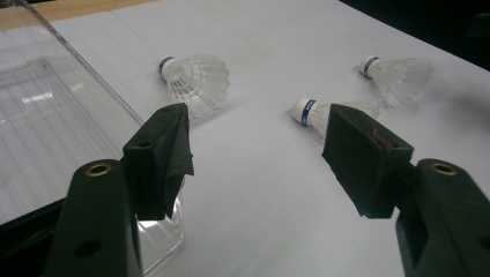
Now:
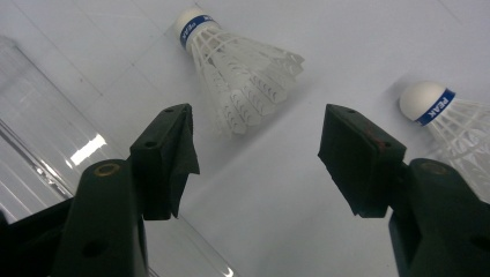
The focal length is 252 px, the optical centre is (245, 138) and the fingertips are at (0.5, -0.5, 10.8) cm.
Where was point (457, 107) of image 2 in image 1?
[318, 107]
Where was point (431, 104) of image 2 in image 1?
[304, 106]
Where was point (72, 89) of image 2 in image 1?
[74, 89]
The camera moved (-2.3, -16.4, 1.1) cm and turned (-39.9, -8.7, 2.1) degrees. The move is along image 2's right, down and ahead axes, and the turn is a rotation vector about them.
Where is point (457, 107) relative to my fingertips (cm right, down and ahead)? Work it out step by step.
In image 1: (318, 107)
Lens distortion: small
Corrected for the turn = (318, 107) rotated by (39.9, 8.7, -2.1) degrees = (405, -152)
Shift in y = -152 - 107 = -259 px
Pixels from centre = -152 - 138 = -290 px
Depth = (focal length * move down - pixels from centre * move ahead) / shift = (252 * (-16.4) - (-290) * 1.1) / (-259) = (-4132.8 - (-319)) / (-259) = -3813.8 / (-259) = 14.7 cm
Right of the camera = (x - centre x) * depth / focal length = (457 - 245) * 14.7 / 252 = 12.4 cm
Down from the camera = (y - centre y) * depth / focal length = (107 - 138) * 14.7 / 252 = -1.8 cm
From the fingertips = (right, down, depth) - fingertips = (12.4, -1.8, 14.7) - (0.5, -0.5, 10.8) = (11.9, -1.3, 3.9) cm
If I closed now, would that point be between the fingertips? no
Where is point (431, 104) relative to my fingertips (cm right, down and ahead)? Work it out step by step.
In image 1: (304, 106)
Lens distortion: small
Corrected for the turn = (304, 106) rotated by (39.9, 8.7, -2.1) degrees = (382, -151)
Shift in y = -151 - 104 = -255 px
Pixels from centre = -151 - 138 = -289 px
Depth = (focal length * move down - pixels from centre * move ahead) / shift = (252 * (-16.4) - (-289) * 1.1) / (-255) = (-4132.8 - (-317.9)) / (-255) = -3814.9 / (-255) = 15.0 cm
Right of the camera ≈ 11.3 cm
Down from the camera ≈ -2.1 cm
From the fingertips = (right, down, depth) - fingertips = (11.3, -2.1, 15.0) - (0.5, -0.5, 10.8) = (10.8, -1.6, 4.2) cm
If I closed now, would that point be between the fingertips? no
